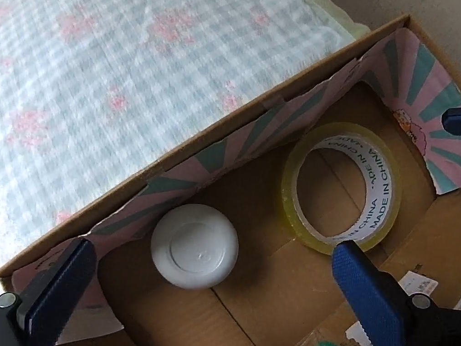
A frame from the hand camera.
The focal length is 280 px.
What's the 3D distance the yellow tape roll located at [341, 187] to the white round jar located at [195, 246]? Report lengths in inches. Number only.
5.2
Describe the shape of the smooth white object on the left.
The smooth white object is round.
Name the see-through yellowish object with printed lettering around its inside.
A roll of tape
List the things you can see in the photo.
There is a cardboard box holding a white round object and a roll of clear yellowish tape, a checked cloth with pink flowers, and parts of a gripper.
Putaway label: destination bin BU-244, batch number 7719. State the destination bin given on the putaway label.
The destination bin is BU-244.
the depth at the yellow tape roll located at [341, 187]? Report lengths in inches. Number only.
8.5
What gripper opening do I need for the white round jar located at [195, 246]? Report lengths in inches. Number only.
2.1
